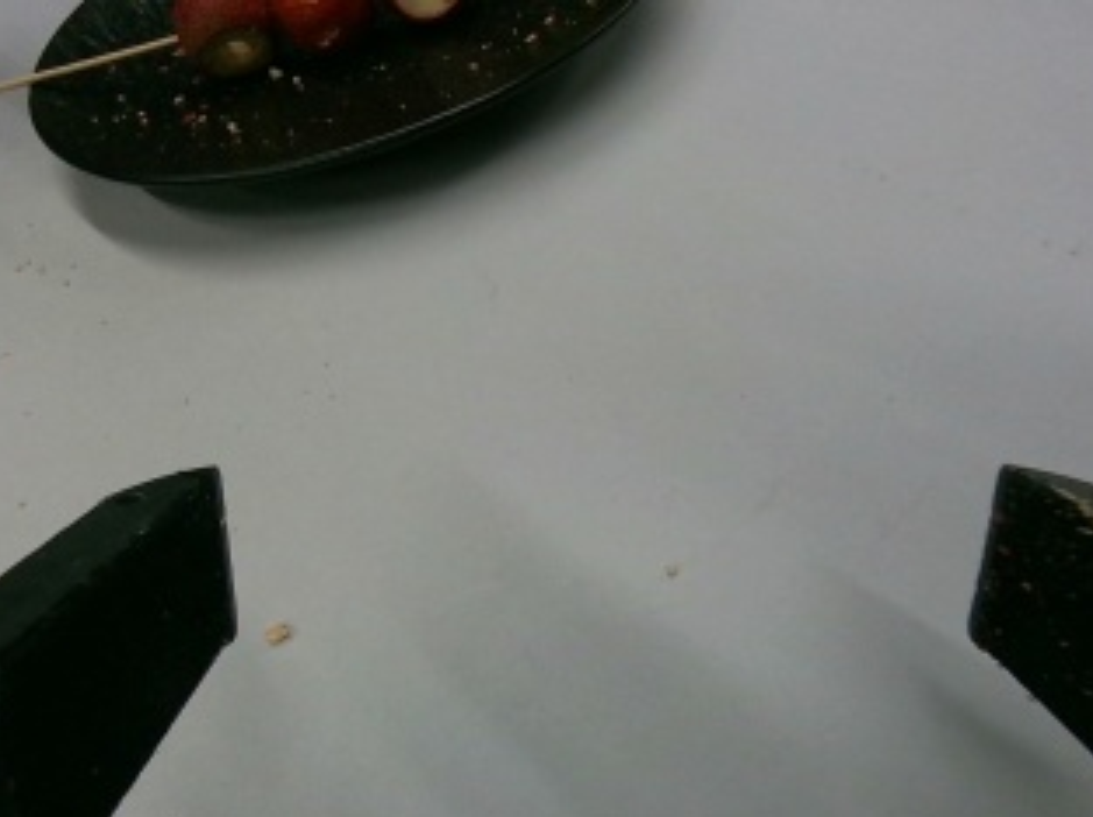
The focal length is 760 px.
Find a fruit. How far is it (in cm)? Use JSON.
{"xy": [228, 33], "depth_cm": 22.3}
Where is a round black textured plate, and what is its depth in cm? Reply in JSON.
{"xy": [148, 123], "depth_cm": 22.2}
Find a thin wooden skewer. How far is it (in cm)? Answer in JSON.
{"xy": [158, 43], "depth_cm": 25.3}
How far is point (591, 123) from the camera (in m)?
0.203
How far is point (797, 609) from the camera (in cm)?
11.7
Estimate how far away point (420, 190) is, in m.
0.201
